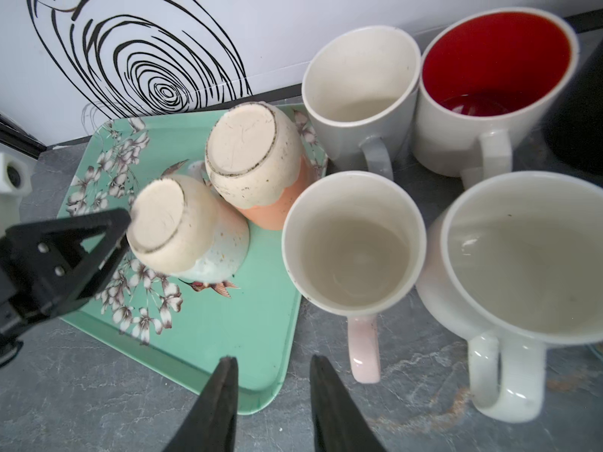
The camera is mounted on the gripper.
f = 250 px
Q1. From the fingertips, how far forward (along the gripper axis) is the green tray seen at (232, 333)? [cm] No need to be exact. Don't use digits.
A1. Thirteen centimetres.

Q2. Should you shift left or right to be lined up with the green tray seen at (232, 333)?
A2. Left.

